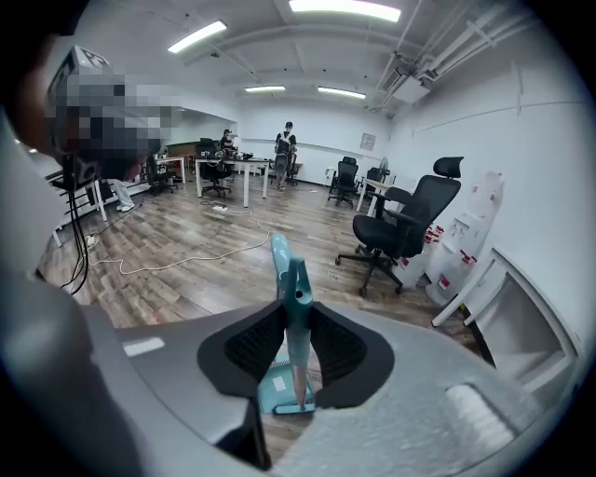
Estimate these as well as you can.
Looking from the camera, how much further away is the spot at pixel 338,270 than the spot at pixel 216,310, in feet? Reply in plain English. The difference in camera distance, the spot at pixel 338,270 minus the spot at pixel 216,310, is 1.7 ft.
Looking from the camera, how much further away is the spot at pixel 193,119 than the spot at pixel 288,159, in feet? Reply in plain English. The difference in camera distance, the spot at pixel 193,119 minus the spot at pixel 288,159, is 2.5 ft.
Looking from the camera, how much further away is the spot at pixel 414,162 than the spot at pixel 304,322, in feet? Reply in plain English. The difference in camera distance, the spot at pixel 414,162 minus the spot at pixel 304,322, is 6.9 ft.
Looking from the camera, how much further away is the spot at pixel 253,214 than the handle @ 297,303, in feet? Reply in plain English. The difference in camera distance, the spot at pixel 253,214 minus the handle @ 297,303, is 6.3 ft.
